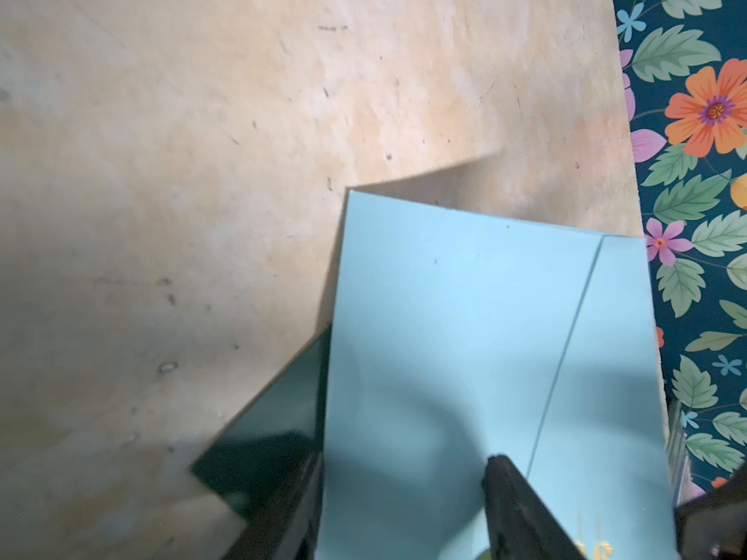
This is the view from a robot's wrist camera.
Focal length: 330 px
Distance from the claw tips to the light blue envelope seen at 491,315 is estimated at 5 cm.
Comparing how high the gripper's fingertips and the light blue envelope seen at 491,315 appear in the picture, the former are lower.
